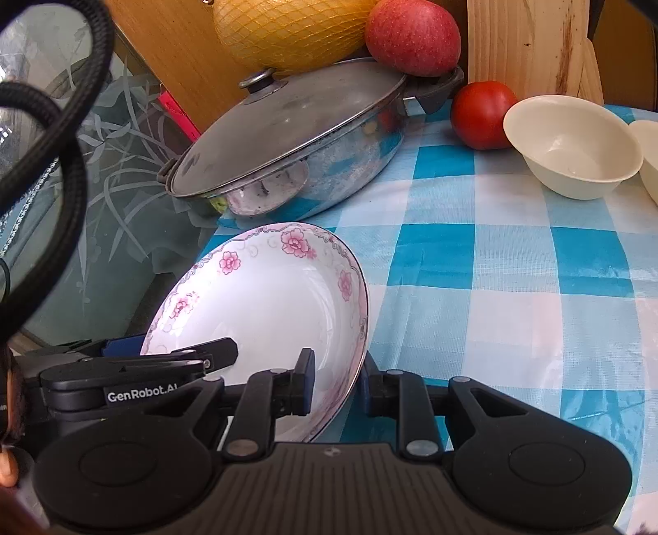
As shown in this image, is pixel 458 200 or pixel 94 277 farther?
pixel 94 277

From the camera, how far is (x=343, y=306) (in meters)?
0.165

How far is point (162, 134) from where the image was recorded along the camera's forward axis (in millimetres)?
583

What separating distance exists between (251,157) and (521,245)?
19.4 centimetres

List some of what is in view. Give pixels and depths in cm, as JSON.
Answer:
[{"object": "tomato", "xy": [481, 112], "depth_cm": 20.1}, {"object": "lidded steel pan", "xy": [287, 139], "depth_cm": 19.2}, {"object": "blue-and-white checked tablecloth", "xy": [493, 255], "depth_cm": 17.7}, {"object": "white floral plate", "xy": [267, 300], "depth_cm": 19.8}, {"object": "apple", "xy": [411, 35], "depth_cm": 16.5}, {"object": "netted yellow melon", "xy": [287, 29], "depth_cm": 18.5}]

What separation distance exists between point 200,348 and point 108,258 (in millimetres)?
565

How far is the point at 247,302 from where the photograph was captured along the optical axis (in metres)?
0.204

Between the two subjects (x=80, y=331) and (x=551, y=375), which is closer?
(x=551, y=375)

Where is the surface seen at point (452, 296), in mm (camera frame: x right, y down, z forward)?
(72, 6, 174)

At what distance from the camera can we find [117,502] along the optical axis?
1.28 inches

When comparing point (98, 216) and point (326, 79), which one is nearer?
point (326, 79)

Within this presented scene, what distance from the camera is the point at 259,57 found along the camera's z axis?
22.0 centimetres

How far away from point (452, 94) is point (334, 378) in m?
0.275

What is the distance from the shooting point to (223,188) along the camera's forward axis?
0.202 m

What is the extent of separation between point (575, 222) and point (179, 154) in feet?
2.536

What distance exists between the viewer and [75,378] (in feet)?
0.306

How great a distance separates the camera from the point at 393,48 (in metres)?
0.181

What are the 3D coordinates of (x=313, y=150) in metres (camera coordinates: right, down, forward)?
(-0.012, -0.089, 0.188)
